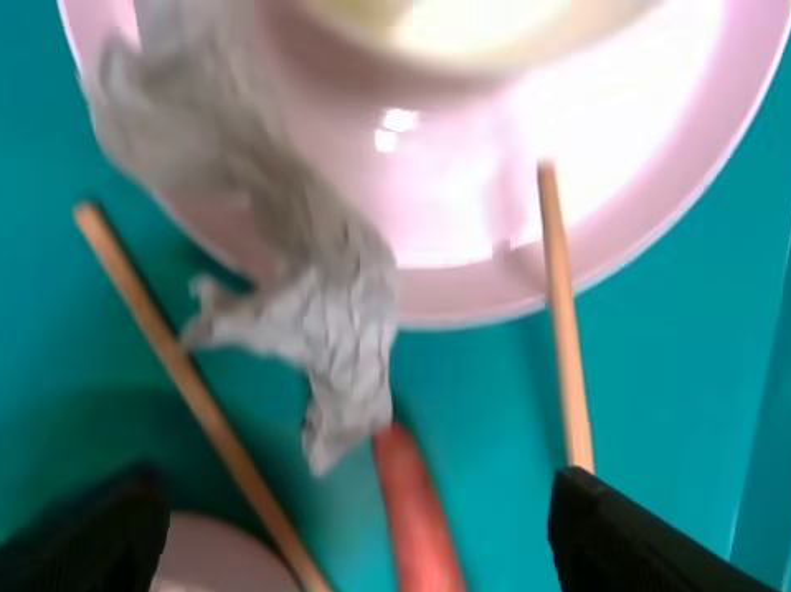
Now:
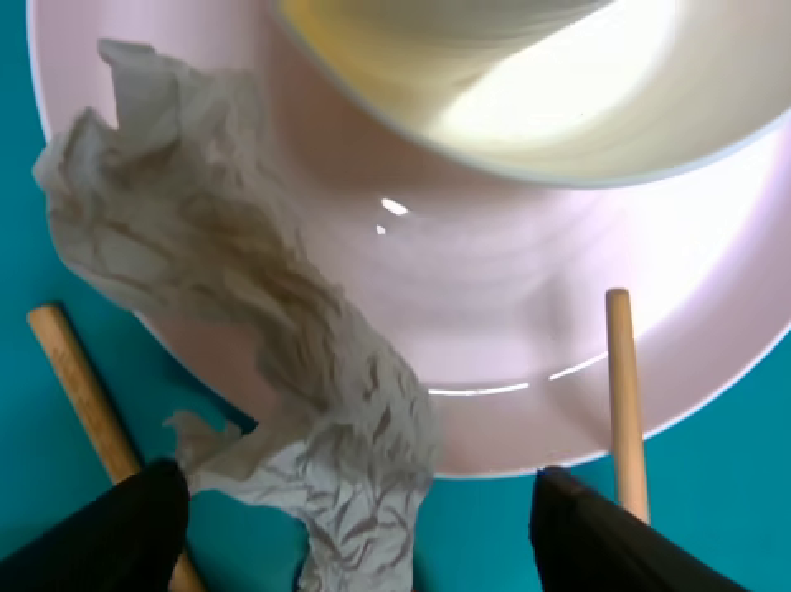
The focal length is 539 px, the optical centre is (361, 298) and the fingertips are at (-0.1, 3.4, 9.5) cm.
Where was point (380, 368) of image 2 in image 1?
[351, 228]
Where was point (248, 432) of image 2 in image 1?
[254, 289]
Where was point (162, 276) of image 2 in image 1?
[179, 159]
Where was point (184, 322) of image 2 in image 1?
[196, 192]
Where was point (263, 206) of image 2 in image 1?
[254, 108]
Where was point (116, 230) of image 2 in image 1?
[144, 125]
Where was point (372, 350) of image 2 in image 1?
[344, 215]
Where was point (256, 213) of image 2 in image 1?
[249, 112]
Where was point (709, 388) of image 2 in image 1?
[630, 245]
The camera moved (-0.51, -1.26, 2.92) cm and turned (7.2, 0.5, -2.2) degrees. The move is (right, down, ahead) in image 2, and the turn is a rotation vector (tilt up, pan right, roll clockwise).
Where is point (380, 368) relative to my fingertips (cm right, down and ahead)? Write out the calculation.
Match in image 1: (351, 228)
Lens distortion: small
With the camera's turn undone = (351, 228) rotated by (-7.2, -0.5, 2.2) degrees = (348, 296)
Disparity in y = 296 − 368 = -72 px
Pixels from centre = 296 − 298 = -2 px
Depth = (focal length × move down − pixels from centre × move ahead) ÷ disparity = (539 × (-1.26) − (-2) × 2.92) ÷ (-72) = (-679.14 − (-5.84)) ÷ (-72) = -673.3 ÷ (-72) = 9.4 cm
Right of the camera = (x − centre x) × depth ÷ focal length = (380 − 361) × 9.4 ÷ 539 = 0.3 cm
Down from the camera = (y − centre y) × depth ÷ focal length = (368 − 298) × 9.4 ÷ 539 = 1.2 cm
From the fingertips = (right, down, depth) − fingertips = (0.3, 1.2, 9.4) − (-0.1, 3.4, 9.5) = (0.4, -2.2, -0.1) cm
Between the fingers? no
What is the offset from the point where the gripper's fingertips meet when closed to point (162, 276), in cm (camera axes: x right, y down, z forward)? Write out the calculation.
Match in image 1: (179, 159)
Lens distortion: small
With the camera's turn undone = (179, 159) rotated by (-7.2, -0.5, 2.2) degrees = (182, 222)
Disparity in y = 222 − 276 = -54 px
Pixels from centre = 222 − 298 = -76 px
Depth = (focal length × move down − pixels from centre × move ahead) ÷ disparity = (539 × (-1.26) − (-76) × 2.92) ÷ (-54) = (-679.14 − (-221.92)) ÷ (-54) = -457.22 ÷ (-54) = 8.5 cm
Right of the camera = (x − centre x) × depth ÷ focal length = (162 − 361) × 8.5 ÷ 539 = -3.1 cm
Down from the camera = (y − centre y) × depth ÷ focal length = (276 − 298) × 8.5 ÷ 539 = -0.3 cm
From the fingertips = (right, down, depth) − fingertips = (-3.1, -0.3, 8.5) − (-0.1, 3.4, 9.5) = (-3.0, -3.7, -1.0) cm
Between the fingers? no
